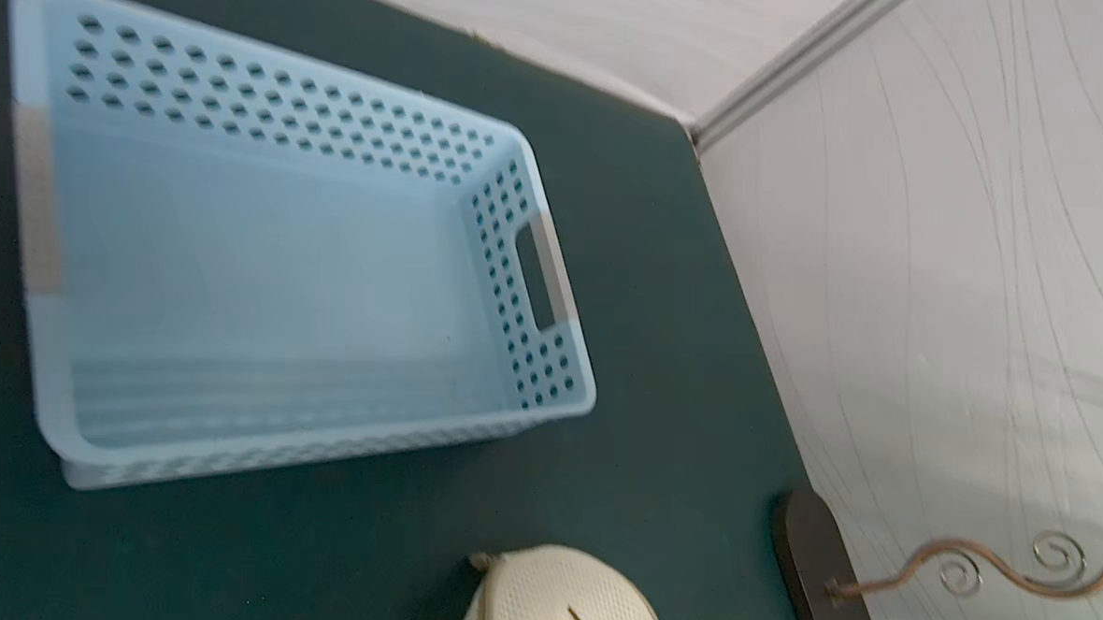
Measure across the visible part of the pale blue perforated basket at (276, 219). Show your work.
True size: about 30.1 cm
Edges: (21, 237), (537, 178)
Size in the image = sqrt((537 - 21)^2 + (237 - 178)^2) = 519 px
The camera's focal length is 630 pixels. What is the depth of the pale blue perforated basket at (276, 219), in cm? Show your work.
Distance from the camera = focal length * true size / size in the image = 630 * 30.1 / 519 = 36.5 cm
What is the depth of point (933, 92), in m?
0.71
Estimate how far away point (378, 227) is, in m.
0.45
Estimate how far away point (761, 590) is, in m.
0.63
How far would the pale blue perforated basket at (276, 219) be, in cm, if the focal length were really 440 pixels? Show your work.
Distance from the camera = focal length * true size / size in the image = 440 * 30.1 / 519 = 25.5 cm
